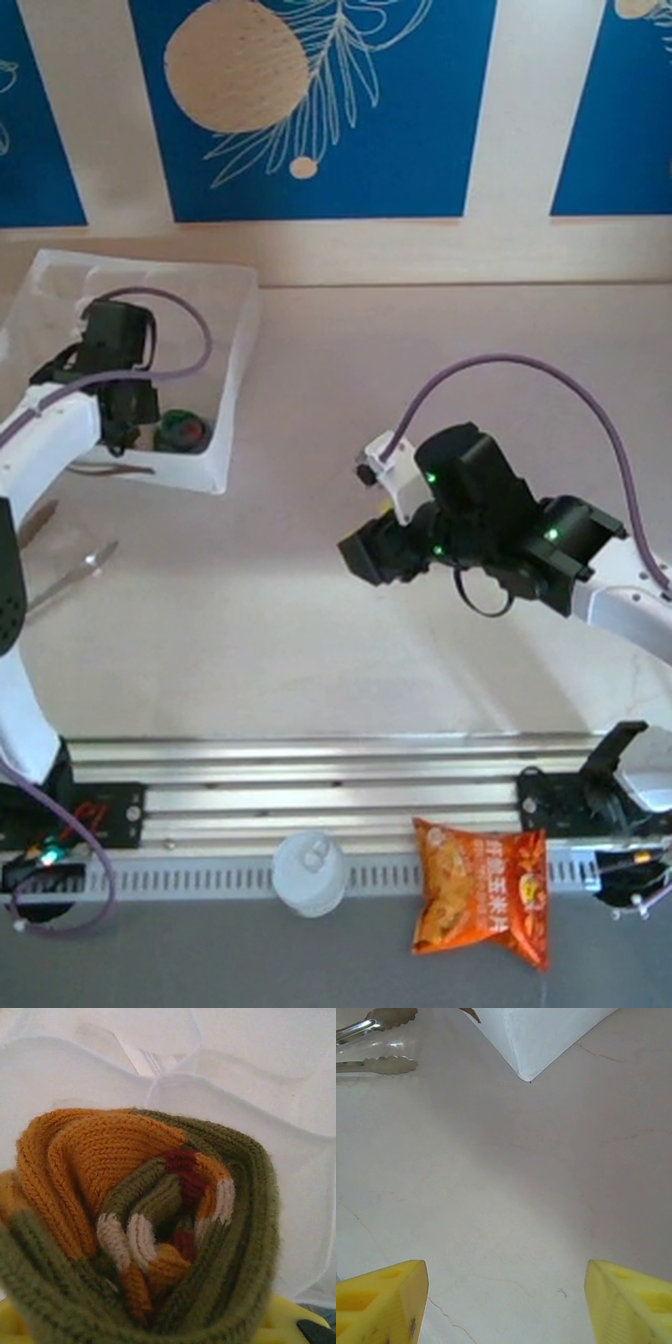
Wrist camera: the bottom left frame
How far is the spot at pixel (269,1228) from where the picture was taken, in millimeters? Leave out the unit.
66

Camera-to-olive-brown sock seen at (132,1231) range, in millimeters? Leave out the unit.
70

depth of the spot at pixel (118,1218)
Answer in millimeters. Leave out the unit.
71

What's the camera depth reading for the spot at pixel (55,1252), in millimeters? Leave out the unit.
61

Distance of the spot at pixel (233,1138) from the lens, in millimeters? Leave out the unit.
77

How far do you reckon the olive-brown sock seen at (132,1231) is from the spot at pixel (269,1170), in millimeters? Leave out the unit.
32

Q: distance between the spot at pixel (118,1218) and the spot at pixel (34,1129), in millimeters? Leave out the unit.
27

